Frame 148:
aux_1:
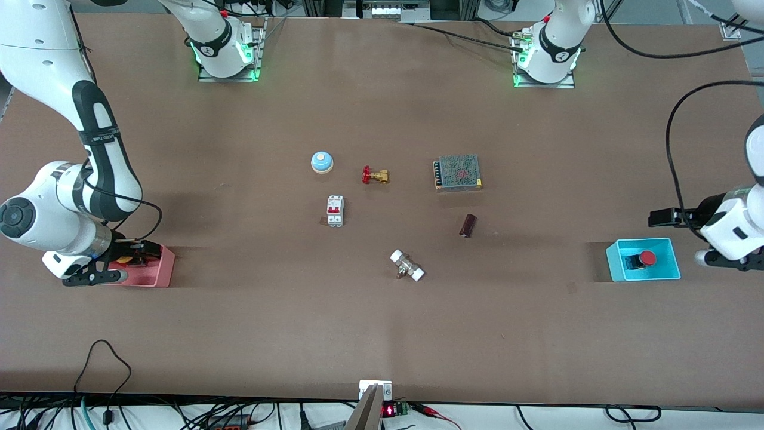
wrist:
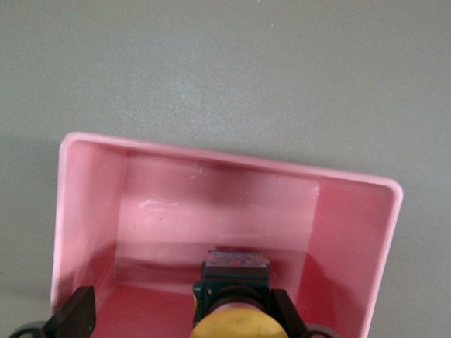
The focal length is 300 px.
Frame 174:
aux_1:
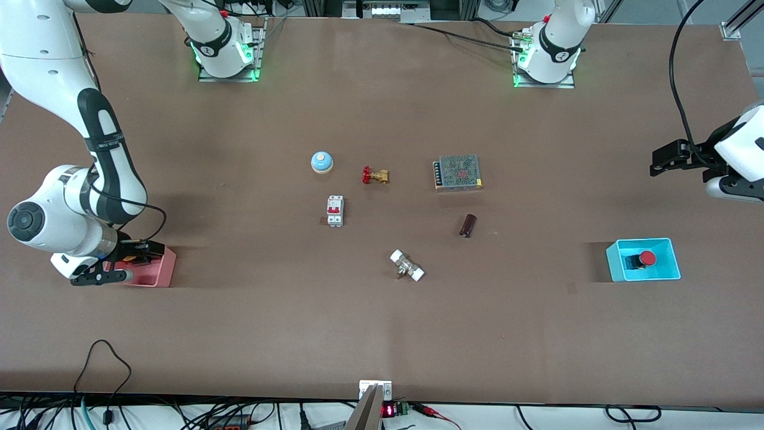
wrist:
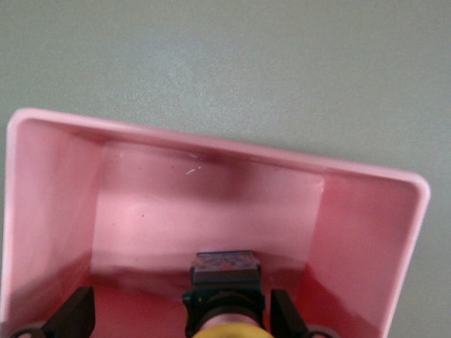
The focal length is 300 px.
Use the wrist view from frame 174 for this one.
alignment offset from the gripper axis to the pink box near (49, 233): left by 5.5 cm, then up by 4.5 cm
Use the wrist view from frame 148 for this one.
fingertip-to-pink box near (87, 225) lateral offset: left by 4.8 cm
